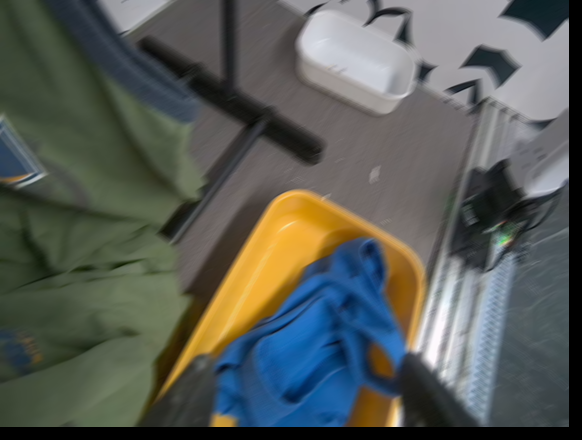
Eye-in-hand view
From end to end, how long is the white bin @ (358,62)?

around 10.2 inches

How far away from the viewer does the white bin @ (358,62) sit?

around 28.2 inches

